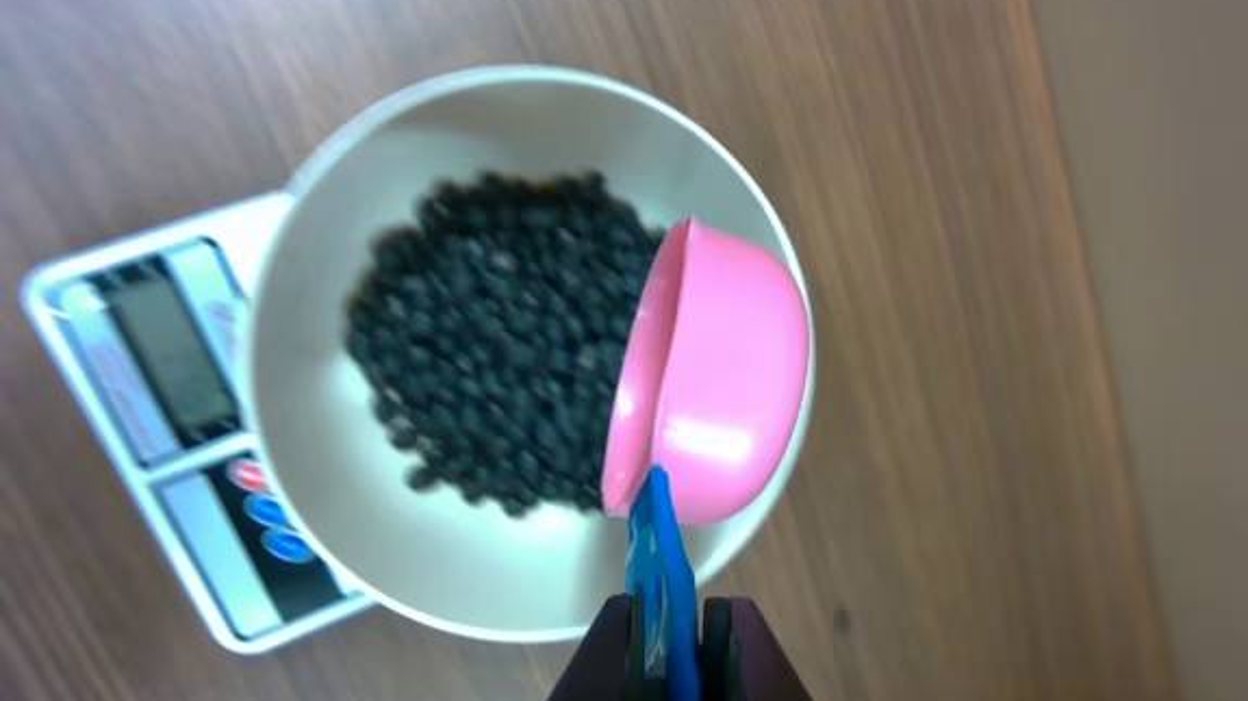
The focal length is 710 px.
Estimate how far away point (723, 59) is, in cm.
32.5
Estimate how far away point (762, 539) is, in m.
0.354
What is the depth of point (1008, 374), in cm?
40.3
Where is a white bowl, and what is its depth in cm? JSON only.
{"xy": [504, 580], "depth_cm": 23.4}
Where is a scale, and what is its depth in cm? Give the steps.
Location: (137, 302)
Edges: (151, 231), (279, 643)
Span in the image = √((279 − 151)² + (643 − 231)²) = 431 px
True span ≈ 15.5 cm
Distance = focal length × true span / span in the image = 710 × 15.5 / 431 = 25.5 cm
